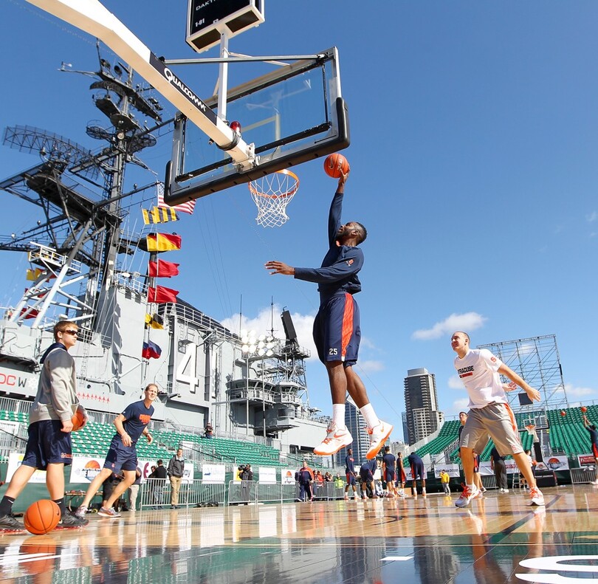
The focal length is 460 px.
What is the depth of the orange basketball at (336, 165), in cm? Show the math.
Edges: (323, 165), (349, 165)
Physical size ≈ 29.6 cm
Size in the image = 349 − 323 = 26 px
Distance = focal length × physical size ÷ size in the image = 460 × 29.6 ÷ 26 = 523.7 cm
